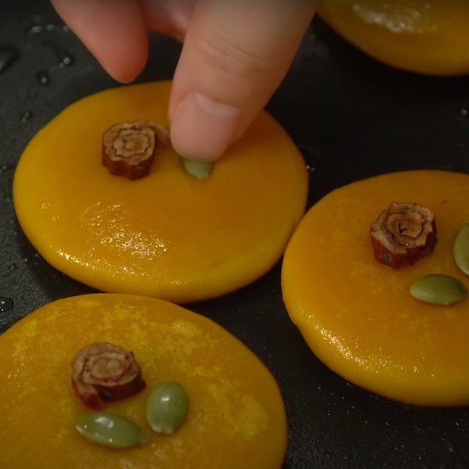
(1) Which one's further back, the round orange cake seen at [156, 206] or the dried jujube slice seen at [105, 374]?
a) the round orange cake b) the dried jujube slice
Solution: a)
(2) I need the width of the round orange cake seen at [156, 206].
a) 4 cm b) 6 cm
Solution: b)
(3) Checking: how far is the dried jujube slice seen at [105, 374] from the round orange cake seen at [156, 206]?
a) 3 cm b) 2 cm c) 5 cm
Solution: c)
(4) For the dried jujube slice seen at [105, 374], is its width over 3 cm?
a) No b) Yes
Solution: a)
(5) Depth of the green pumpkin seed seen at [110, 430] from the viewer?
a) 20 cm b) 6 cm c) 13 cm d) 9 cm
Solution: a)
